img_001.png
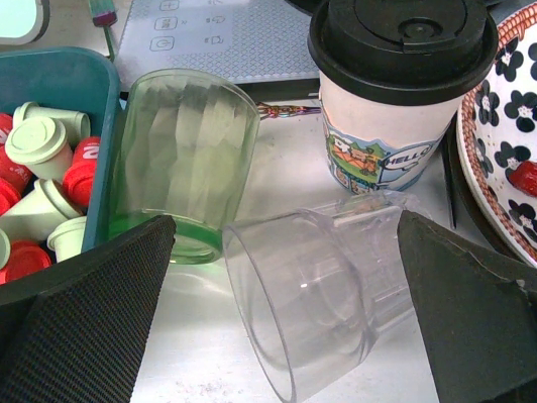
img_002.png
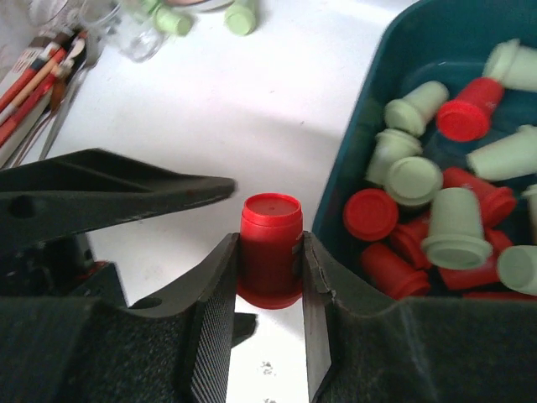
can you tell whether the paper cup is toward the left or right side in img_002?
right
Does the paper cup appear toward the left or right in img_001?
left
